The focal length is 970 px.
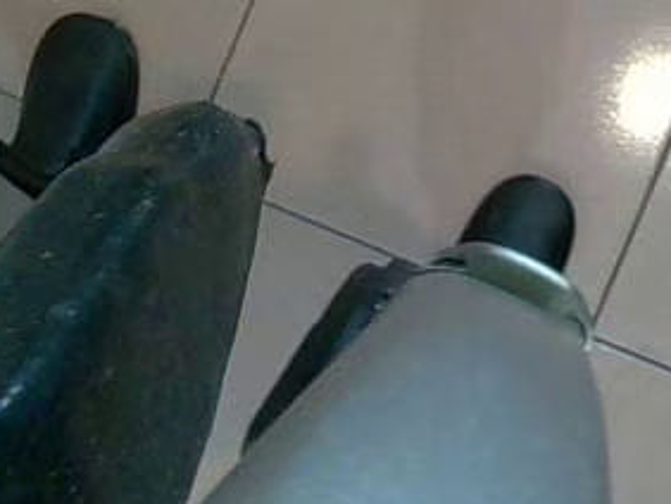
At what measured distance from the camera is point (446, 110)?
63.5cm

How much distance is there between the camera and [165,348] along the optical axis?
0.253ft

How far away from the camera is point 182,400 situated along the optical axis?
83 millimetres

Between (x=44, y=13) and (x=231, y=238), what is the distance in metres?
0.62

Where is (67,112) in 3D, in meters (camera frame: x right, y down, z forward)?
(-0.168, -0.090, 0.645)

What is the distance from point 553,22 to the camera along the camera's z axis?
2.018ft

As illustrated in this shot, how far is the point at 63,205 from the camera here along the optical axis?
0.08m

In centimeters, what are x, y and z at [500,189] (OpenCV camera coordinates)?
(10.8, -4.1, 63.3)

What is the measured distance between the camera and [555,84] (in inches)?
24.44

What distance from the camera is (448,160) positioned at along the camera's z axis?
0.64 m

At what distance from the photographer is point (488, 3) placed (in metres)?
0.62

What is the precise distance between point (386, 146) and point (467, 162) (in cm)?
5.5

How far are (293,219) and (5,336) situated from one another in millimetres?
596

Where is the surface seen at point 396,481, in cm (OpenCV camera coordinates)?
(0.9, 3.3, 14.9)

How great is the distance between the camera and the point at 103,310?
68 millimetres
